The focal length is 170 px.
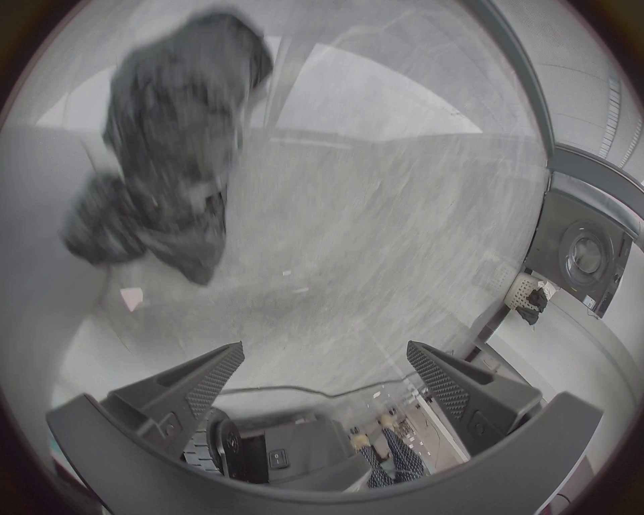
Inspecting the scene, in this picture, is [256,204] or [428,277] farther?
[428,277]

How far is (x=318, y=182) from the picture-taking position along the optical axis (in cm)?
14.1

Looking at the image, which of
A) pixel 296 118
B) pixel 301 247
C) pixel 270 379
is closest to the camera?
pixel 296 118

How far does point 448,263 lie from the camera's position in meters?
0.279

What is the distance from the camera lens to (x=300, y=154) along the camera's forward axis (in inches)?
4.97

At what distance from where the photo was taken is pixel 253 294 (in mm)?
163

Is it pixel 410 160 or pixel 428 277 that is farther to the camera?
pixel 428 277

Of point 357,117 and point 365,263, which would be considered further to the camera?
point 365,263

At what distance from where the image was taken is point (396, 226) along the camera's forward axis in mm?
194

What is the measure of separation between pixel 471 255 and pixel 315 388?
0.442m

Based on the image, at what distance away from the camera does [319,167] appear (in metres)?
0.136

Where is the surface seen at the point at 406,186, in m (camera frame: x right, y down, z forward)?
(0.095, -0.080, 0.176)

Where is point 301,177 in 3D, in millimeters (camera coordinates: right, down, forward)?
(-17, -66, 135)

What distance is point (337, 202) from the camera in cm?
15.6

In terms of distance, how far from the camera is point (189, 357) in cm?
16.6

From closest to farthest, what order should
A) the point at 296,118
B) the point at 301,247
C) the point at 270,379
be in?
the point at 296,118 → the point at 301,247 → the point at 270,379

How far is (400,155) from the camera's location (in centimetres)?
15.7

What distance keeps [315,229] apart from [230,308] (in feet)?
0.382

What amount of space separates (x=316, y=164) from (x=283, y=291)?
0.124 meters

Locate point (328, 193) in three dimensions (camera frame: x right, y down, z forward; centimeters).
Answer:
(0.6, -5.7, 14.9)

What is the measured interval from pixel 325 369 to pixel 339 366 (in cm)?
2.9

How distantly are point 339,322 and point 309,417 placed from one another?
39.2cm

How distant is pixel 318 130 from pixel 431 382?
0.600 ft
